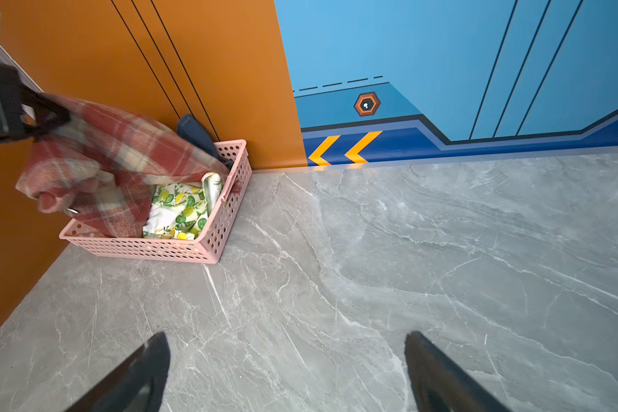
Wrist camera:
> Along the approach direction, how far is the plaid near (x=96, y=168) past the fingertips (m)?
0.26
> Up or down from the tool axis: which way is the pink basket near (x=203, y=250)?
down
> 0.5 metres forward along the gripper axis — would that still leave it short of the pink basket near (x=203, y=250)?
No.
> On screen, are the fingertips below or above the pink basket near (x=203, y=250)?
Below.
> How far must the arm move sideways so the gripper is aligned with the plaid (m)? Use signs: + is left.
0.26
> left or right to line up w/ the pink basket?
left
